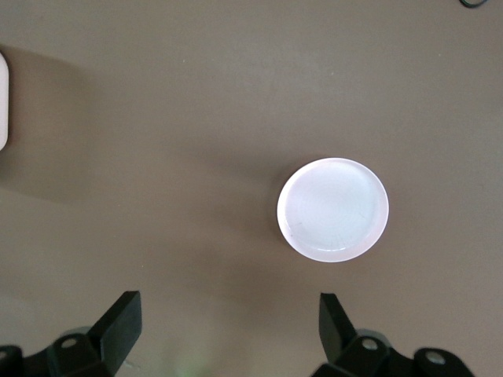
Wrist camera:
Tell me if the white plate seen at (332, 203) would slide into a 30 cm opening without touching the sides.
yes

i need the depth for the white plate seen at (332, 203)
Tell me briefly.
Somewhere near 52.6 cm.

